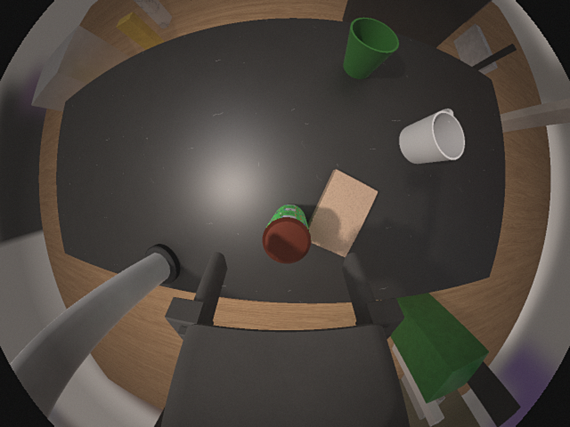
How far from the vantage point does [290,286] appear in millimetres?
357

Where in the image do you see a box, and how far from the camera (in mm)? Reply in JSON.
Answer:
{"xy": [340, 213], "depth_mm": 305}

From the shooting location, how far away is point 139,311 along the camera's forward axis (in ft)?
4.90

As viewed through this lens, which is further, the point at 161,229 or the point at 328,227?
the point at 161,229

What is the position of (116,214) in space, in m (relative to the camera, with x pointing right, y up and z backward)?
(-0.419, -0.003, -0.358)

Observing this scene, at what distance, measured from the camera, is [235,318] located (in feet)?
4.60

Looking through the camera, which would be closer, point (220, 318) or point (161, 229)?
point (161, 229)

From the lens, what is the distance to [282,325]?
1.39m

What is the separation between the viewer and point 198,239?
35.3cm

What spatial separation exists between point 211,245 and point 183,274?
10.5cm

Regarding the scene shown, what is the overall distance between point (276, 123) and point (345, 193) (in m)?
0.17

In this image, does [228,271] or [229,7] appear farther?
[229,7]

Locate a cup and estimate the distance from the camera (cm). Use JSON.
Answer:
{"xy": [364, 55], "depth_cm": 20.7}

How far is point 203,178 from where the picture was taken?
1.096ft

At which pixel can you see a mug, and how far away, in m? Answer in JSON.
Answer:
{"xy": [424, 142], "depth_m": 0.231}

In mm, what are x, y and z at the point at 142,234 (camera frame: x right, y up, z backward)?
(-325, -48, -360)

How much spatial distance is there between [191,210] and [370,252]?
34.9 cm

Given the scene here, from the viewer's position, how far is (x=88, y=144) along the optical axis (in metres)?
0.34

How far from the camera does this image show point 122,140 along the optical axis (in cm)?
32.9

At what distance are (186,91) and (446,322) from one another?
166.3cm

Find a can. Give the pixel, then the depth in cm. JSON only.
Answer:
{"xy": [287, 235], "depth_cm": 20.4}
